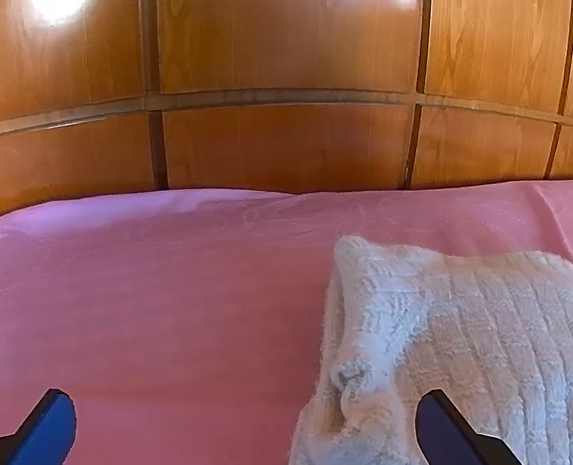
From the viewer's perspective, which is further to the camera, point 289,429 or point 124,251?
point 124,251

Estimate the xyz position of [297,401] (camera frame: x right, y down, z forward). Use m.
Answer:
(0.008, 0.109, 0.259)

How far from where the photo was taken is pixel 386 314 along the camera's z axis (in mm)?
233

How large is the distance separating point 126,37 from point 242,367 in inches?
15.88

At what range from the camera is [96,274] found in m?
0.371

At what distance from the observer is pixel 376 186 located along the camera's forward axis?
0.628 metres

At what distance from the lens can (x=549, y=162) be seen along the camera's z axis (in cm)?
66.0

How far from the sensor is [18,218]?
44.6cm

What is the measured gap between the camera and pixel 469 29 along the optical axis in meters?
0.503

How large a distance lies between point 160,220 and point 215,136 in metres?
0.137

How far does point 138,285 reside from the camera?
0.360 meters

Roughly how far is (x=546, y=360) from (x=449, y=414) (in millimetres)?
160

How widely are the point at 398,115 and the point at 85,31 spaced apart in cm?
42.6

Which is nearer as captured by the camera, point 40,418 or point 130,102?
point 40,418

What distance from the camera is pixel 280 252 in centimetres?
42.0

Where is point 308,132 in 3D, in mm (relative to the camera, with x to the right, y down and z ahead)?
(30, -136, 563)

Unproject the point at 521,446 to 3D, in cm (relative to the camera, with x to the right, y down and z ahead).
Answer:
(11.4, 9.7, 15.9)

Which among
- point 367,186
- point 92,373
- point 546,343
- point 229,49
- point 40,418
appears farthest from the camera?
point 367,186

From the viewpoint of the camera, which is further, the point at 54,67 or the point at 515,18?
the point at 515,18

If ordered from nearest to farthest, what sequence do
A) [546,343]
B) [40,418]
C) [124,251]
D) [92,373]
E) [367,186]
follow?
[40,418]
[546,343]
[92,373]
[124,251]
[367,186]

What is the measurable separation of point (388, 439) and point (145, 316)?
0.231 meters

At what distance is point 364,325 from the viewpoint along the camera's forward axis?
221 millimetres

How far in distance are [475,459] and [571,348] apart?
195 millimetres
